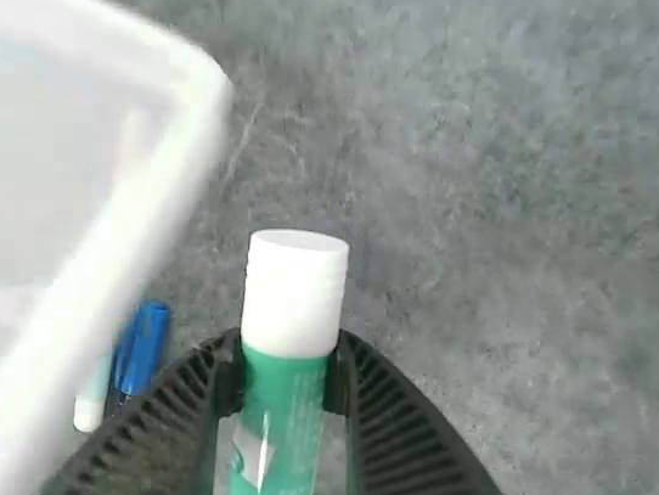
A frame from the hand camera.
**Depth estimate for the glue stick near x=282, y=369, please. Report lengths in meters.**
0.120 m

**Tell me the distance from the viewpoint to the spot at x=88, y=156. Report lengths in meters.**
0.252 m

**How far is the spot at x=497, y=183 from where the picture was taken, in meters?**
0.247 m

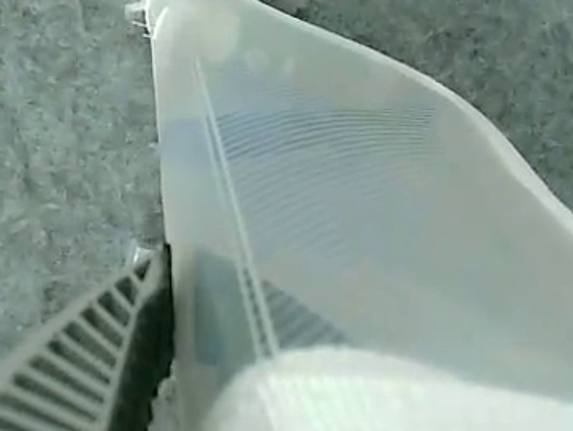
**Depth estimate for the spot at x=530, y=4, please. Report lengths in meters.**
0.280 m

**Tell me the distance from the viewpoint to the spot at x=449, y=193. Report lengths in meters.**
0.269 m

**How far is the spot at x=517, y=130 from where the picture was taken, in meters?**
0.286 m

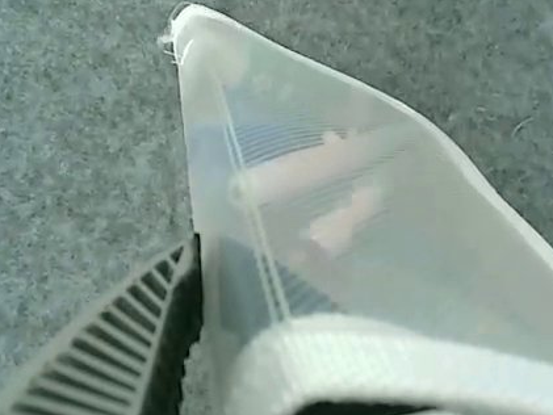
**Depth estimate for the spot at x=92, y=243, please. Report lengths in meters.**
0.250 m

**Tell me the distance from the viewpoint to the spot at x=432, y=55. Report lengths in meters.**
0.273 m

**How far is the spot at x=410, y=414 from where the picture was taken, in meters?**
0.083 m

